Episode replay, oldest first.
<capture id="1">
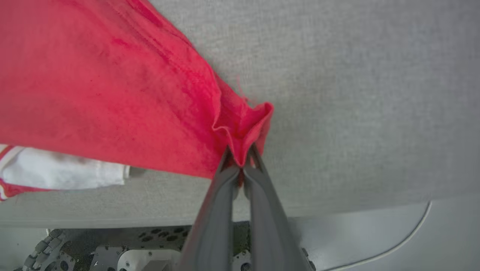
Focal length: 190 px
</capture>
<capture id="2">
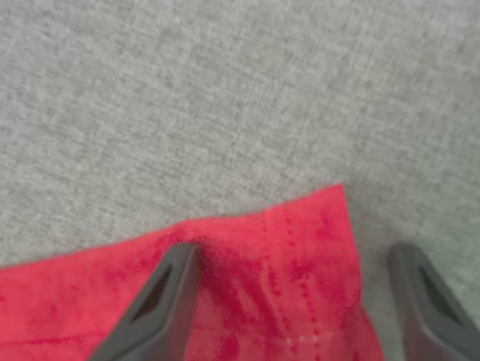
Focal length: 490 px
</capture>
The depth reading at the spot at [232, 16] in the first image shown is 13.6 centimetres.
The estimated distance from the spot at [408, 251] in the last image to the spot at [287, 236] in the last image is 2.4 centimetres.
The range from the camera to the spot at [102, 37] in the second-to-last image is 13.8 centimetres.
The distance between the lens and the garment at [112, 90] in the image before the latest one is 14.3 centimetres.
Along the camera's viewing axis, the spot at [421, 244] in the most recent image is 9.5 centimetres out.
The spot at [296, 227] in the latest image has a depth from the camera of 9.6 centimetres.
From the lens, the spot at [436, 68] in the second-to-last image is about 12.3 centimetres away.
